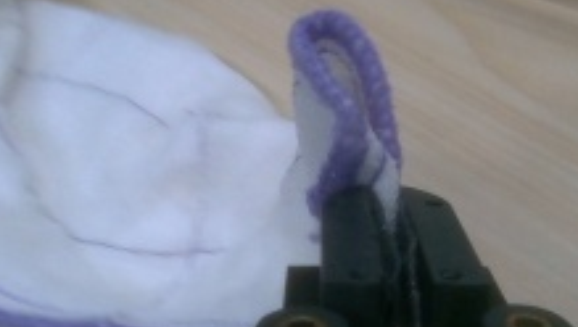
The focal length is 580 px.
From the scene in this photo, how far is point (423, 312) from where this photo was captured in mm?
75

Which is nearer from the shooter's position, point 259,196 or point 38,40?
point 259,196

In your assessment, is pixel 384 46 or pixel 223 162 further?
pixel 384 46

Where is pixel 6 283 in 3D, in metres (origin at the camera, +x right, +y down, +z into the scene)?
(-0.074, 0.032, 0.154)

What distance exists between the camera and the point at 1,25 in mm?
220

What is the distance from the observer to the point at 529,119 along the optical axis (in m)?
0.167

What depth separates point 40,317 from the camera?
14.0cm

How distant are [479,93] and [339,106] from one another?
0.280ft

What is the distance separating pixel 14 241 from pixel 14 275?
1.3 cm

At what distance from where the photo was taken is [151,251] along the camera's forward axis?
16.0cm

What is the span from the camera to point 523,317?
6.9 centimetres

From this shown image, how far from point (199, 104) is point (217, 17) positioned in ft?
0.199

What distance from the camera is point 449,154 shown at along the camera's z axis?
0.167 meters

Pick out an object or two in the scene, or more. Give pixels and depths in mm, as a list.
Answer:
- cloth (72, 183): 179 mm

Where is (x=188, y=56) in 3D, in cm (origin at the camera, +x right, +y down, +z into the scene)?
(-3.4, -3.6, 20.1)

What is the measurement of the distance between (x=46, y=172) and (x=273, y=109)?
0.073m

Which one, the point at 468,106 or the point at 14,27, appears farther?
the point at 14,27

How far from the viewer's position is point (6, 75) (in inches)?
8.14
